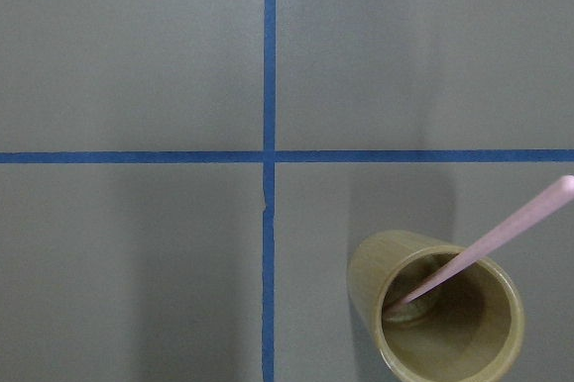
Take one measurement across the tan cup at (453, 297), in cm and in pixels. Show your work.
Physical span ≈ 8.1 cm
Edge pixels: (376, 342), (501, 270)
Apparent span = √((501 - 376)² + (342 - 270)²) = 144 px
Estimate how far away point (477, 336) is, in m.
0.285
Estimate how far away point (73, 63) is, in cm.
40.2
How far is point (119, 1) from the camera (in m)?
0.404
